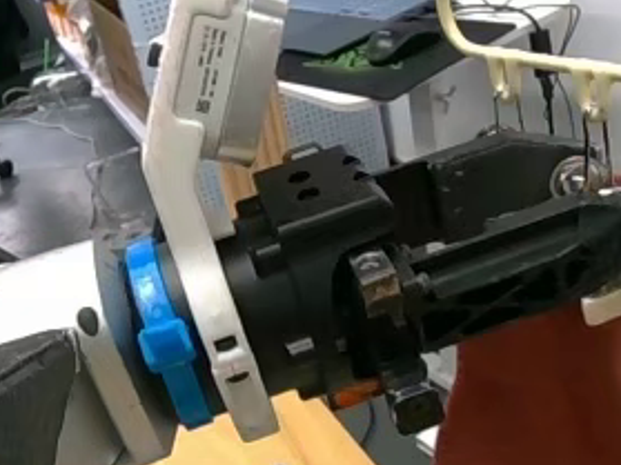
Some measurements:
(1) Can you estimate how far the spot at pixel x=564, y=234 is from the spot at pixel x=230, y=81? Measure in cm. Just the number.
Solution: 9.1
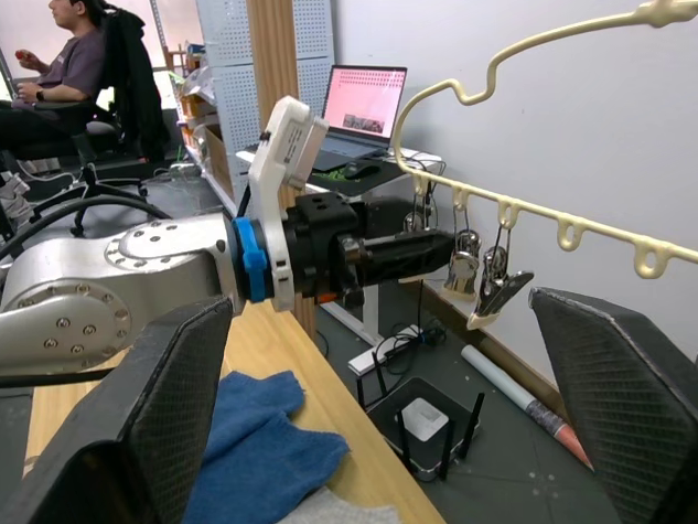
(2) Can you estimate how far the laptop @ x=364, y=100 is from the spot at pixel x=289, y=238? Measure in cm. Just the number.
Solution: 123.6
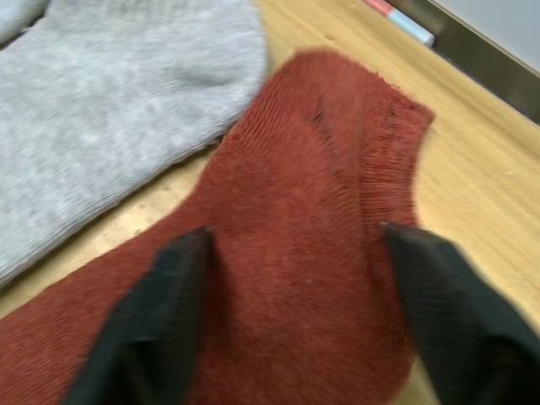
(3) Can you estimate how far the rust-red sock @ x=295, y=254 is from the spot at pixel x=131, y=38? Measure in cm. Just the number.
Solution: 11.4
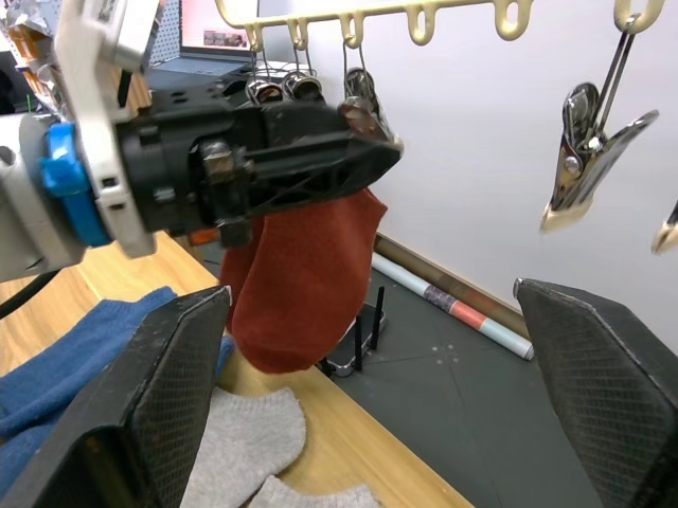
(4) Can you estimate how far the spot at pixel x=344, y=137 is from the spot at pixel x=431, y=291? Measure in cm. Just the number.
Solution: 115.1
